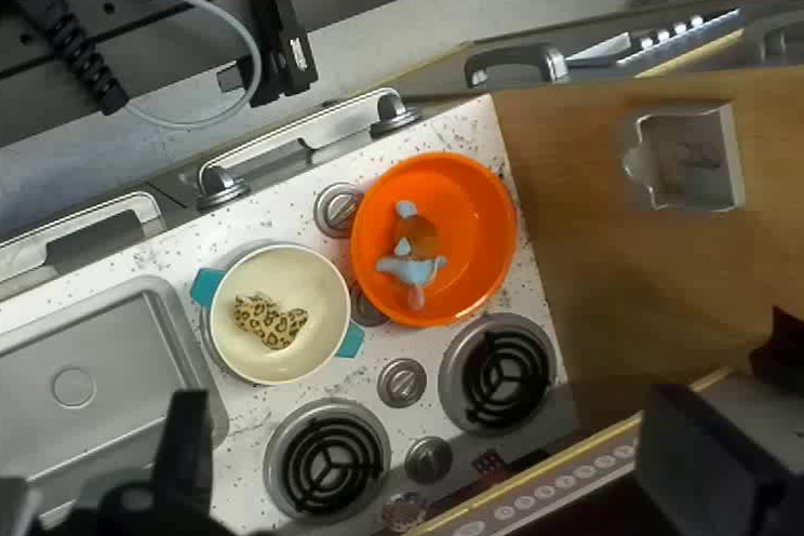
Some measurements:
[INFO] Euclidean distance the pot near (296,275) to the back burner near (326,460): 0.21 m
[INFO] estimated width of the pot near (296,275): 0.13 m
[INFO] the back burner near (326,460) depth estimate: 0.82 m
